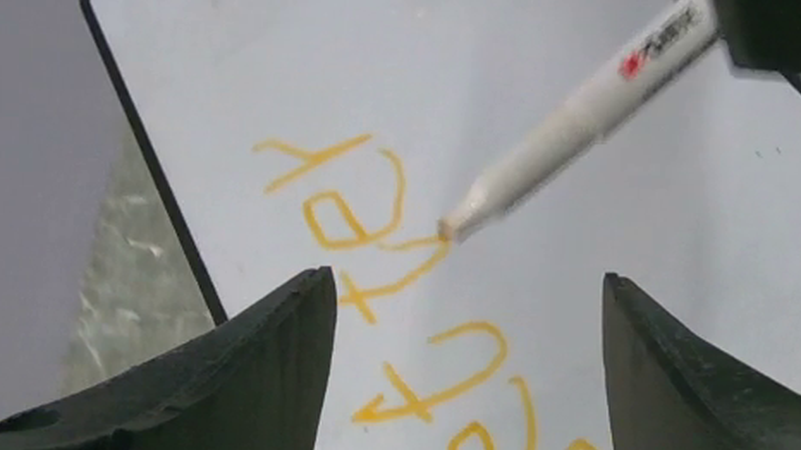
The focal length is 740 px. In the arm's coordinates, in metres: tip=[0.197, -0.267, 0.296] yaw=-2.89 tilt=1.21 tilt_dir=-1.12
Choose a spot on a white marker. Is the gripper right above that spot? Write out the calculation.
White marker: pixel (654, 57)
Spot straight below the gripper: (734, 366)
Error right in the picture ≈ 0.046 m (measured in the arm's xy plane; from this camera angle, the point appears left of the landing spot)
Error up in the picture ≈ 0.031 m
Picture right, in the arm's axes = (cos(yaw), sin(yaw)) = (cos(-2.89), sin(-2.89)) = (-0.969, -0.249)
Picture up, in the arm's axes = (-sin(yaw), cos(yaw)) = (0.249, -0.969)
Move = error right * picture right + error up * picture up = 0.046 * (-0.969, -0.249) + 0.031 * (0.249, -0.969) = (-0.037, -0.041) m
New position = tip + move = (0.197, -0.267) + (-0.037, -0.041) = (0.160, -0.308) m
Distance to move = sqrt((-0.037)^2 + (-0.041)^2) = 0.055 m
Lined up (within 0.02 m)? 0.055 >= 0.02, so no
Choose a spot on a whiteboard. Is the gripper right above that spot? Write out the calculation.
Whiteboard: pixel (346, 40)
Spot straight below the gripper: (734, 366)
Error right in the picture ≈ -0.164 m
Error up in the picture ≈ 0.166 m
Picture right, in the arm's axes = (cos(yaw), sin(yaw)) = (cos(-2.89), sin(-2.89)) = (-0.969, -0.249)
Picture up, in the arm's axes = (-sin(yaw), cos(yaw)) = (0.249, -0.969)
Move = error right * picture right + error up * picture up = -0.164 * (-0.969, -0.249) + 0.166 * (0.249, -0.969) = (0.200, -0.120) m
New position = tip + move = (0.197, -0.267) + (0.200, -0.120) = (0.397, -0.387) m
Distance to move = sqrt(0.200^2 + (-0.120)^2) = 0.233 m
Lined up (within 0.02 m)? 0.233 >= 0.02, so no
